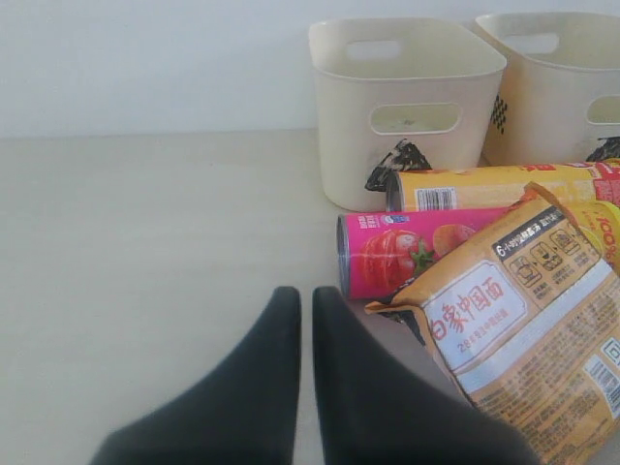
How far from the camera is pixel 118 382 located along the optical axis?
13.09 inches

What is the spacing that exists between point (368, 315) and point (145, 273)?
202mm

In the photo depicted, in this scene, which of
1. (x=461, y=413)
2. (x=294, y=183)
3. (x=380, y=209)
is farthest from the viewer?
(x=294, y=183)

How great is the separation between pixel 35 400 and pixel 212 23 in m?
0.475

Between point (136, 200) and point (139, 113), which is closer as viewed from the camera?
point (136, 200)

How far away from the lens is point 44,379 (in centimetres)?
33.6

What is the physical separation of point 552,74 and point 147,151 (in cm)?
49.0

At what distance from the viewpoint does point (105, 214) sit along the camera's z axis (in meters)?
0.515

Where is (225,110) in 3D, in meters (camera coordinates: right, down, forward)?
(-0.119, -0.144, 0.686)

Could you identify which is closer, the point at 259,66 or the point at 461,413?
the point at 461,413

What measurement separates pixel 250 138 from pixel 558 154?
398 millimetres

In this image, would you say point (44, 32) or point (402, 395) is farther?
point (44, 32)

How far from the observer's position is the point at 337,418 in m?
0.063

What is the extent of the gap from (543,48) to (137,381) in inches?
24.00

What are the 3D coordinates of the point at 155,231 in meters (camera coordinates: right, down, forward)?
(-0.155, 0.020, 0.487)

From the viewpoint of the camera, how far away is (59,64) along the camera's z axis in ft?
2.119

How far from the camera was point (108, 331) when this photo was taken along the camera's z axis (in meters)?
0.373

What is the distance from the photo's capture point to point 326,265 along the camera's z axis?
0.434m

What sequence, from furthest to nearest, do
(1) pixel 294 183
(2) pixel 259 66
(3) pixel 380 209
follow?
(2) pixel 259 66, (1) pixel 294 183, (3) pixel 380 209

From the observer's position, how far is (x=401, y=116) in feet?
1.754

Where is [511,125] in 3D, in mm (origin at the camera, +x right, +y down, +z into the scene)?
(200, -84, 470)

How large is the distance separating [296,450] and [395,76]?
0.504m

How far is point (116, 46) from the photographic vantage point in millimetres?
633
